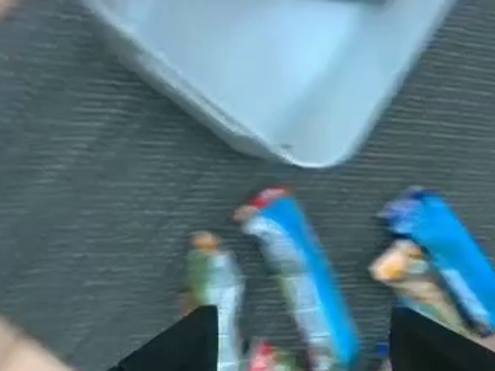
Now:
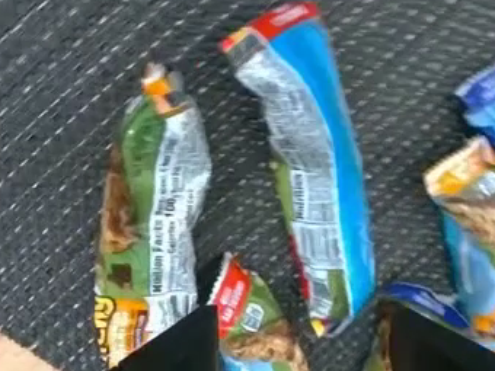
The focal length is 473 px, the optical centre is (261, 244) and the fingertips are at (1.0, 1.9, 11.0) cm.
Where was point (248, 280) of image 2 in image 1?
[275, 351]
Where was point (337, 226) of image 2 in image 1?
[319, 306]
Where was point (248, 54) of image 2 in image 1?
[250, 219]
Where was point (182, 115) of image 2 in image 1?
[221, 255]
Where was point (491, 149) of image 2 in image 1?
[412, 245]
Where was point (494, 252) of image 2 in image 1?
[436, 311]
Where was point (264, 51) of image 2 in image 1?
[259, 216]
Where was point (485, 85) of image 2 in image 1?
[398, 208]
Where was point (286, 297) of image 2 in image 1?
[302, 361]
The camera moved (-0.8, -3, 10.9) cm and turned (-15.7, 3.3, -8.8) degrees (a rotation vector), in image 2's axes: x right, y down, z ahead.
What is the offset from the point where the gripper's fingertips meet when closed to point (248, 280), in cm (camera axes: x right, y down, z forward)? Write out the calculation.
In image 1: (275, 351)
Lens distortion: small
Without the rotation = (275, 351) rotated by (15.7, -3.3, 8.8) degrees = (241, 219)
Disparity in y = 219 − 280 = -61 px
Pixels from centre = 219 − 244 = -25 px
Depth = (focal length × move down − pixels from centre × move ahead) / disparity = (473 × (-3) − (-25) × 10.9) / (-61) = (-1419 − (-272.5)) / (-61) = -1146.5 / (-61) = 18.8 cm
Right of the camera = (x − centre x) × depth / focal length = (248 − 261) × 18.8 / 473 = -0.5 cm
Down from the camera = (y − centre y) × depth / focal length = (280 − 244) × 18.8 / 473 = 1.4 cm
Offset = (right, down, depth) − fingertips = (-0.5, 1.4, 18.8) − (1.0, 1.9, 11.0) = (-1.5, -0.5, 7.8) cm
Between the fingers? no
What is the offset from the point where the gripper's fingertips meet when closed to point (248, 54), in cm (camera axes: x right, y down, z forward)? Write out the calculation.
In image 1: (250, 219)
Lens distortion: small, but the shift is too small to rely on once the turn is undone
Depth by eye ≈ 13.9 cm
Right of the camera = (x − centre x) × depth / focal length = (248 − 261) × 13.9 / 473 = -0.4 cm
Down from the camera = (y − centre y) × depth / focal length = (54 − 244) × 13.9 / 473 = -5.6 cm
Offset = (right, down, depth) − fingertips = (-0.4, -5.6, 13.9) − (1.0, 1.9, 11.0) = (-1.4, -7.5, 2.9) cm
Between the fingers? no
